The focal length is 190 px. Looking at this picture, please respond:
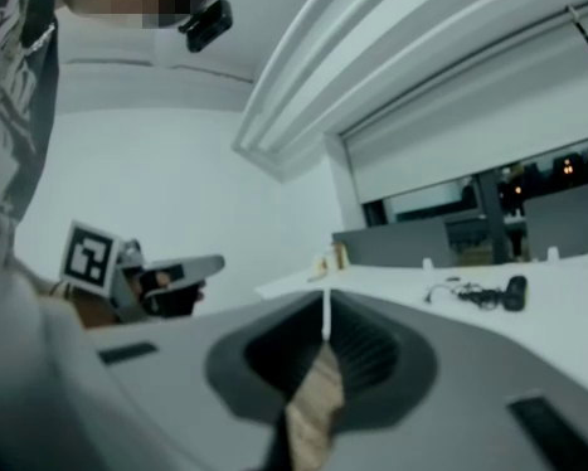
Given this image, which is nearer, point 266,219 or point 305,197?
point 305,197

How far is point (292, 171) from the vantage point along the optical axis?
6.102 ft

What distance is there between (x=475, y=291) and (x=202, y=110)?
2476 millimetres

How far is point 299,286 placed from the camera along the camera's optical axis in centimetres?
117.4

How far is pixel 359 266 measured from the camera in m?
1.219

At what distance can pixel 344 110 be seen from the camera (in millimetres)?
1094

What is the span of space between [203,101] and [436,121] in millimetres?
2253

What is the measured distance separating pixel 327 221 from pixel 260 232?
0.718 meters

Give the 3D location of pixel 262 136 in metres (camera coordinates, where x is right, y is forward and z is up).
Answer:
(-0.330, 1.689, 0.942)

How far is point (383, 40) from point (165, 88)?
2.187 metres

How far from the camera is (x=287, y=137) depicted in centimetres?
173.1

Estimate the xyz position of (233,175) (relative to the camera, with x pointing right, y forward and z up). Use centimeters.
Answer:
(-61.0, 180.8, 57.3)

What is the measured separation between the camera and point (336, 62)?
0.877 metres

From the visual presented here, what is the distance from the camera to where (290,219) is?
2.050 m

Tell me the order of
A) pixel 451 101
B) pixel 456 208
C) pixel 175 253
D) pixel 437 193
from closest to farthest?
pixel 451 101 < pixel 456 208 < pixel 437 193 < pixel 175 253

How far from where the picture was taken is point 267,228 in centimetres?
193.0

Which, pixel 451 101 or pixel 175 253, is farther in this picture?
pixel 175 253

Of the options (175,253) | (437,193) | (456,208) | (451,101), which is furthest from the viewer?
(175,253)

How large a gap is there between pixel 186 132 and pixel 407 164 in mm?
1960

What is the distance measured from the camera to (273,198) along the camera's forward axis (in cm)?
198.5

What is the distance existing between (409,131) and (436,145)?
0.203 meters

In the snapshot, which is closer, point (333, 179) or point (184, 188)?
point (333, 179)

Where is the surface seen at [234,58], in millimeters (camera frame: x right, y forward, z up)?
(-864, 1790, 2193)
